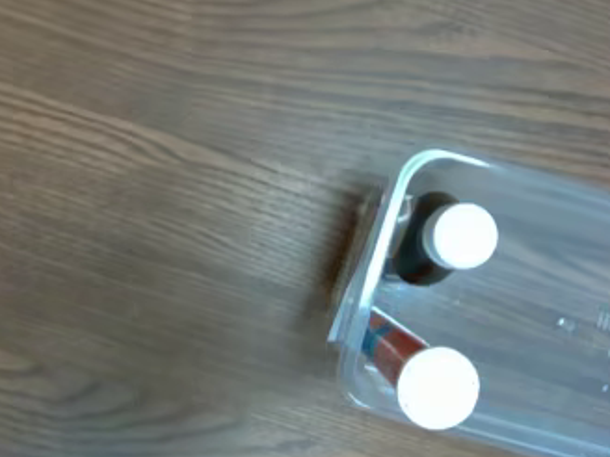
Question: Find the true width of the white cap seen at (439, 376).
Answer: 1.4in.

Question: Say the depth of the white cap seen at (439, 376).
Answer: 9.8in.

